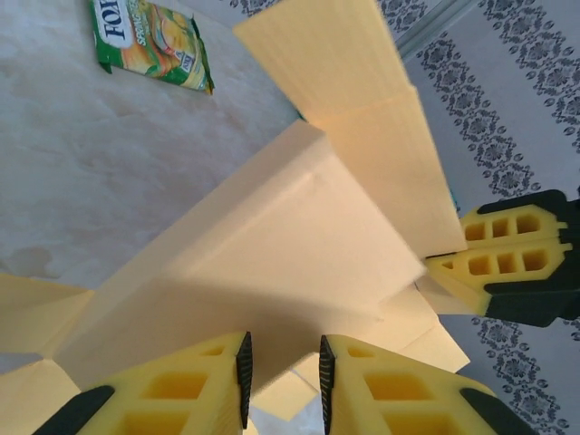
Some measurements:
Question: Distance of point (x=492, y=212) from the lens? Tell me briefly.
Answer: Point (x=492, y=212) appears at a camera distance of 186 millimetres.

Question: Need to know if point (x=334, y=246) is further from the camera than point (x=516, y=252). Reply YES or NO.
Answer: NO

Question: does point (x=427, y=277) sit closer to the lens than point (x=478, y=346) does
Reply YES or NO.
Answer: YES

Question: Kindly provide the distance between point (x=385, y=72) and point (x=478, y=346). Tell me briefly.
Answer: The vector from point (x=385, y=72) to point (x=478, y=346) has a length of 689 millimetres.

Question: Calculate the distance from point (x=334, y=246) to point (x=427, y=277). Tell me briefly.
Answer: Measured point to point, point (x=334, y=246) and point (x=427, y=277) are 133 millimetres apart.

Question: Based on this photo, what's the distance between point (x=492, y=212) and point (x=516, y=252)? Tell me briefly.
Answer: The straight-line distance between point (x=492, y=212) and point (x=516, y=252) is 27 millimetres.

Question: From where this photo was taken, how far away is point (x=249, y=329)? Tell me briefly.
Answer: Point (x=249, y=329) is at a depth of 97 millimetres.

